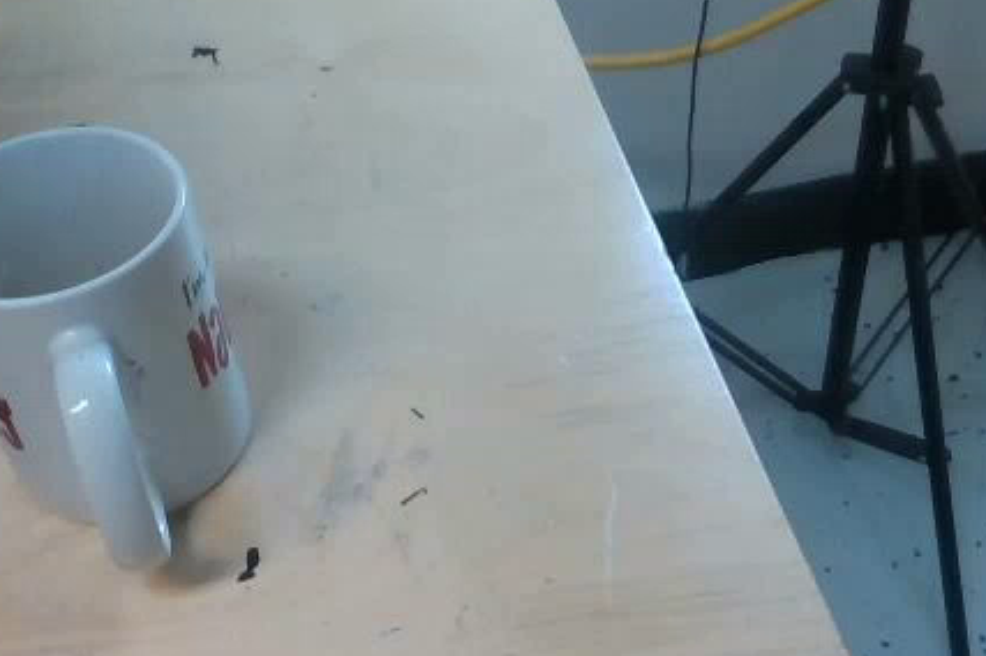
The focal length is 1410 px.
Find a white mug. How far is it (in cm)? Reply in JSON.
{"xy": [86, 326], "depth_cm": 38.9}
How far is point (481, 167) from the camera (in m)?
0.556
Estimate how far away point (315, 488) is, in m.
0.453
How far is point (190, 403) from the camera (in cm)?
42.8
